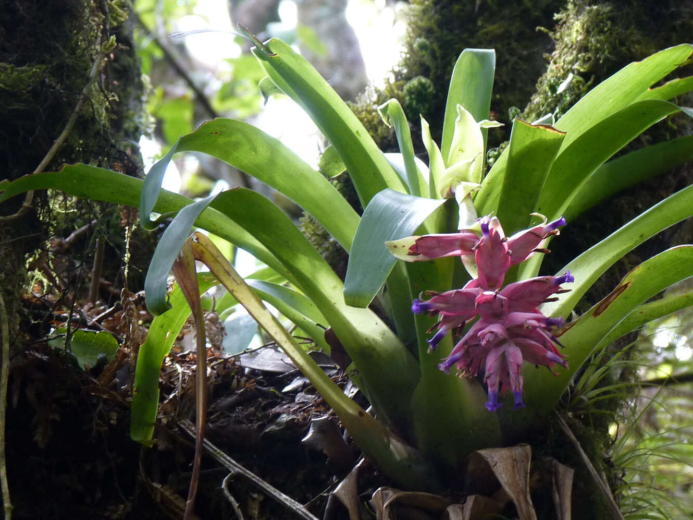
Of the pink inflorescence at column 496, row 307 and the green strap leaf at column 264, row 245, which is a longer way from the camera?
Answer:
The green strap leaf.
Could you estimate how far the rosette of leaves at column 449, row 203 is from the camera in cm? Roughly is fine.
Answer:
78 centimeters.
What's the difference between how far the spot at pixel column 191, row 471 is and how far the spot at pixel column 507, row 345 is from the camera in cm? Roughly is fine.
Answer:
15 centimeters.
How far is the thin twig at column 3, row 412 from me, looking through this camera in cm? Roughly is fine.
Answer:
78 centimeters.
